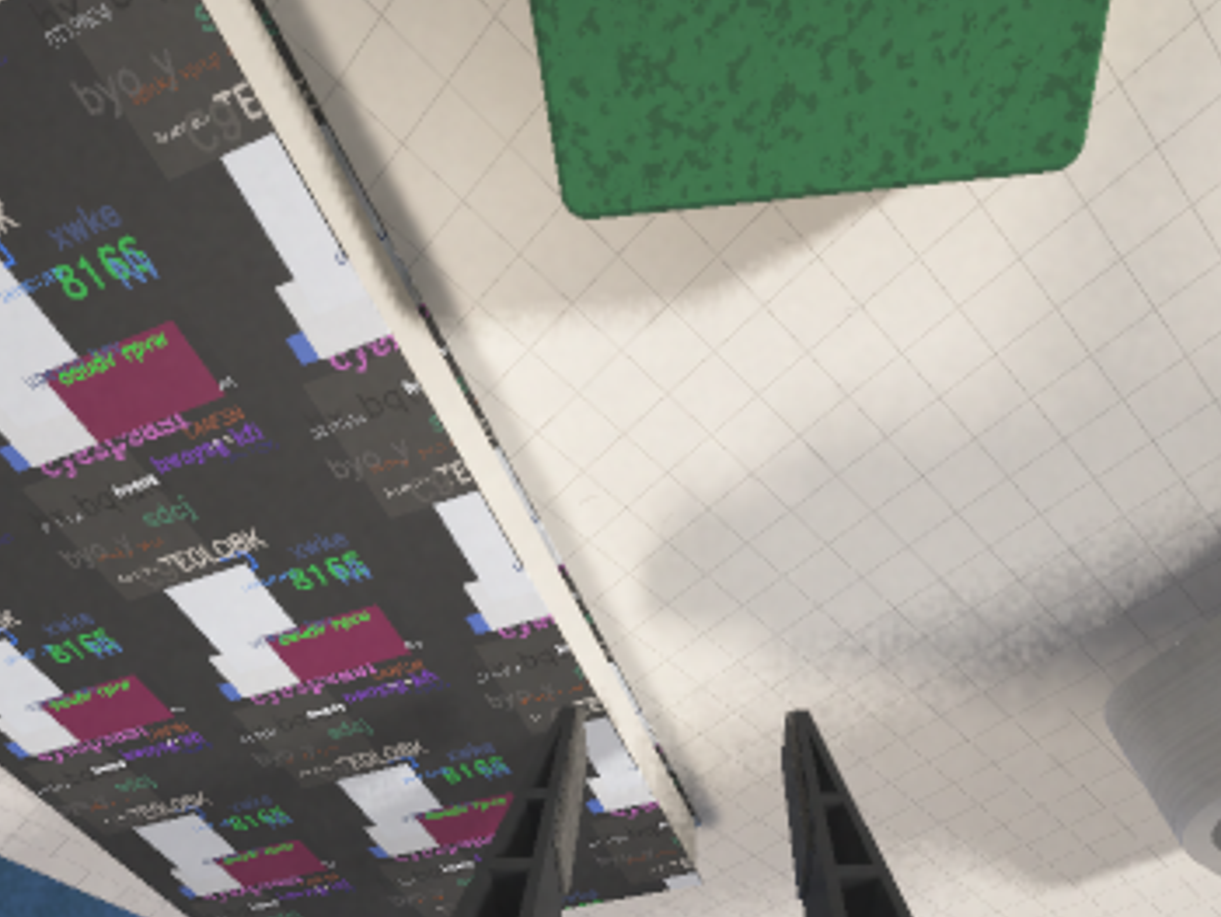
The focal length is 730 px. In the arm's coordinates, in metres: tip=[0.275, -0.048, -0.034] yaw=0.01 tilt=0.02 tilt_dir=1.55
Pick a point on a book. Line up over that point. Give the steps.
Book: pixel (176, 468)
Spot straight below the gripper: (685, 600)
Gap right in the picture ~ -0.097 m
Gap up in the picture ~ 0.046 m
Picture right, in the arm's axes = (cos(yaw), sin(yaw)) = (cos(0.01), sin(0.01)) = (1.000, 0.010)
Picture up, in the arm's axes = (-sin(yaw), cos(yaw)) = (-0.010, 1.000)
Move = gap right * picture right + gap up * picture up = -0.097 * (1.000, 0.010) + 0.046 * (-0.010, 1.000) = (-0.097, 0.045) m
Target = tip + move = (0.275, -0.048) + (-0.097, 0.045) = (0.178, -0.003) m
Distance to move = sqrt((-0.097)**2 + 0.045**2) = 0.107 m
Lined up before the move (within 0.02 m)? 0.107 >= 0.02, so no
